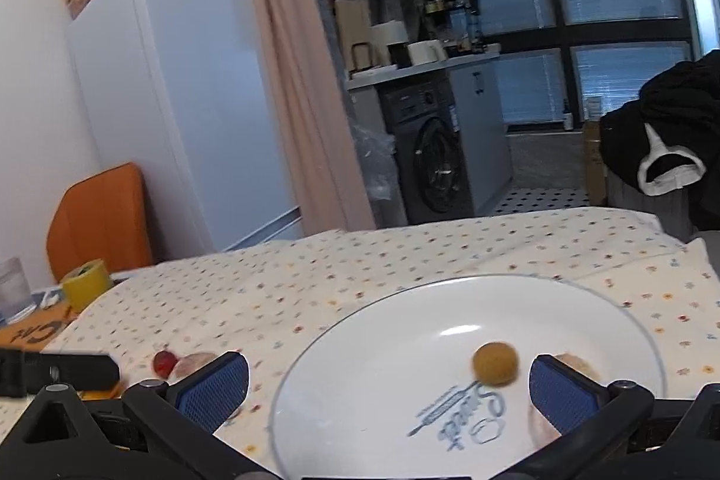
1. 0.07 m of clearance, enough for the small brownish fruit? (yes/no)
Yes
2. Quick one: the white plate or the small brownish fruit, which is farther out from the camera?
Between the small brownish fruit and the white plate, the greater distance from the camera belongs to the white plate.
